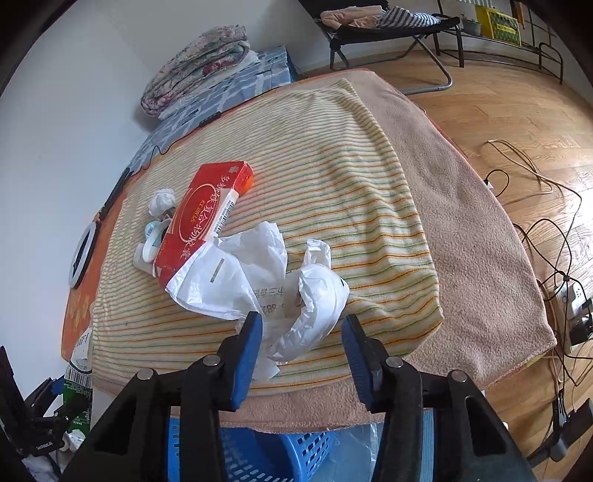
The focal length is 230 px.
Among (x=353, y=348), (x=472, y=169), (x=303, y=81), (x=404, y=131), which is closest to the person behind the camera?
(x=353, y=348)

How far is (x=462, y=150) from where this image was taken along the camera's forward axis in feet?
1.764

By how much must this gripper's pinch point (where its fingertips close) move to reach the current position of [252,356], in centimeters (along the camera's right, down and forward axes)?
(-2.1, 0.6, -3.8)

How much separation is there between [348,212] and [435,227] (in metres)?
0.079

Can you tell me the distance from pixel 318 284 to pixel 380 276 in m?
0.062

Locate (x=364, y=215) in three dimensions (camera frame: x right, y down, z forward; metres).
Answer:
(0.057, -0.036, 0.190)

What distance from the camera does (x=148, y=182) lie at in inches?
16.34

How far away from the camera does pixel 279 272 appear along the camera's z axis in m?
0.152

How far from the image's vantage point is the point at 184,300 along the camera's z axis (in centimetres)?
15.1

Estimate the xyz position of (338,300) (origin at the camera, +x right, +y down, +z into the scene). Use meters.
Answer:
(0.023, 0.025, 0.129)

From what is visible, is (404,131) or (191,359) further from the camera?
(404,131)

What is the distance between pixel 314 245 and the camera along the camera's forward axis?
0.527 ft

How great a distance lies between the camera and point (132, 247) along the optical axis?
0.329 meters

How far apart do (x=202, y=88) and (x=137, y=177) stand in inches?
31.57

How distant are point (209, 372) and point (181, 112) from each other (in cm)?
131.2

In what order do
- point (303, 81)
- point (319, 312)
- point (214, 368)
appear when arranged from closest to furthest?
point (214, 368) < point (319, 312) < point (303, 81)

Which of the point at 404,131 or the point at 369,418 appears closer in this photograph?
the point at 369,418

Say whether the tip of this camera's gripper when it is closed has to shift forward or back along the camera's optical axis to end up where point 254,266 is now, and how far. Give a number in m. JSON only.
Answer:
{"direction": "forward", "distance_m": 0.029}

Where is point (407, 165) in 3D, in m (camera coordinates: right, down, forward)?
(0.115, -0.097, 0.207)

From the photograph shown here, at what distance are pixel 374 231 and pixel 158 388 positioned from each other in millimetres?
178

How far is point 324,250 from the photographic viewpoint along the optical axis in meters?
0.158

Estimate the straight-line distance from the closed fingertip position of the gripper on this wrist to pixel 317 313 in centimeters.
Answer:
1.4

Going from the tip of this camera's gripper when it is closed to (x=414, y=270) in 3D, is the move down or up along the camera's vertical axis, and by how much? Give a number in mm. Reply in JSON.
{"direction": "up", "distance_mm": 28}

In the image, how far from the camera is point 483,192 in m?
0.159

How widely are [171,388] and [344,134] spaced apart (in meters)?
0.293

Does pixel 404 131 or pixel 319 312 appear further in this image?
pixel 404 131

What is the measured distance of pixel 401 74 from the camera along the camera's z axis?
884 millimetres
